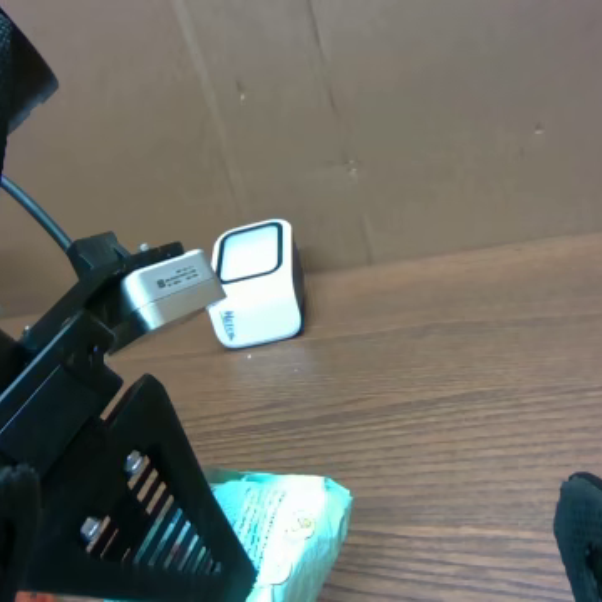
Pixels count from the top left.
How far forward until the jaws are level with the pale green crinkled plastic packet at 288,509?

7.7 centimetres

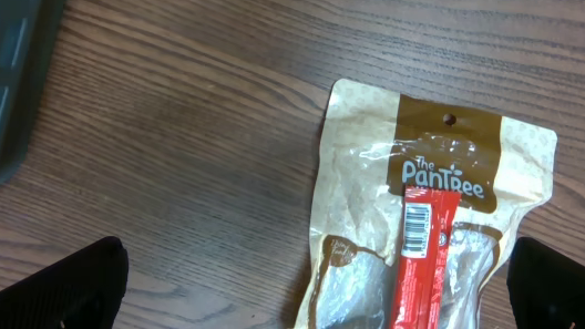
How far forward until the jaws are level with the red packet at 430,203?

10.2 centimetres

